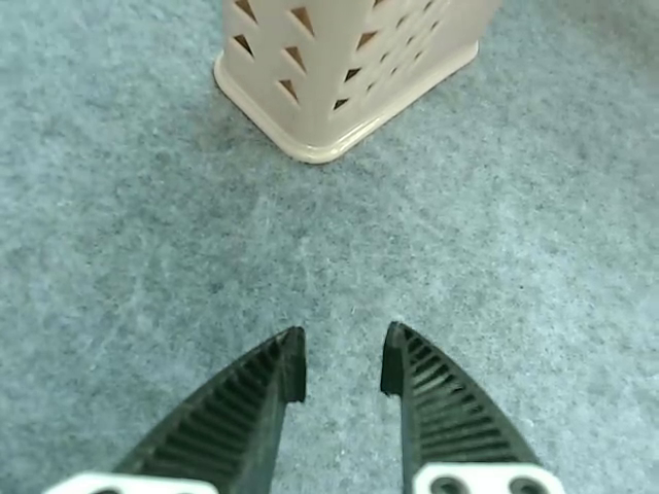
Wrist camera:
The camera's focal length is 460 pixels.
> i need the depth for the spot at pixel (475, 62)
Around 0.258 m.
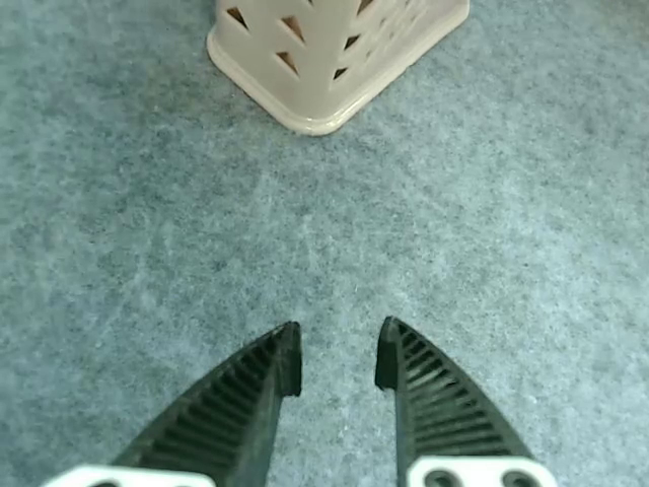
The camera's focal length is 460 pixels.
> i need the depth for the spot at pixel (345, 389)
Around 0.160 m.
